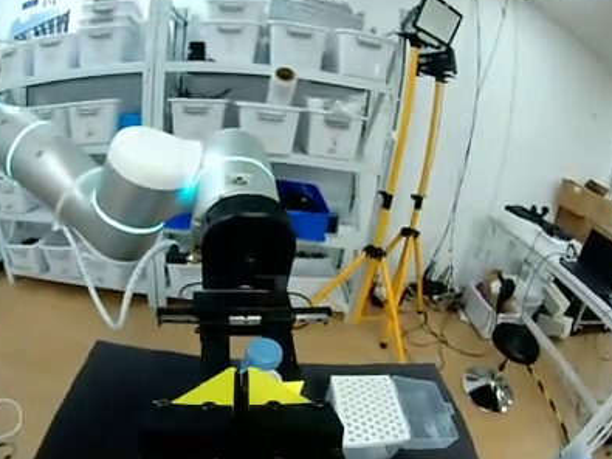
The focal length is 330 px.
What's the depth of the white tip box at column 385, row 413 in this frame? It's 0.4 metres away.
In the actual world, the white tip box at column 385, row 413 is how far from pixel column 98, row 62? ~1.9 metres
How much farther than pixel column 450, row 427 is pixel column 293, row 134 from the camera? About 1.0 metres.
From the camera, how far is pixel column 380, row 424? 0.4 metres.
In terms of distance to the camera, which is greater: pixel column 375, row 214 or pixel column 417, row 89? Pixel column 417, row 89 is further away.
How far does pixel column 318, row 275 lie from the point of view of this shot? Around 2.0 metres.
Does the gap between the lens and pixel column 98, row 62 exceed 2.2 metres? no
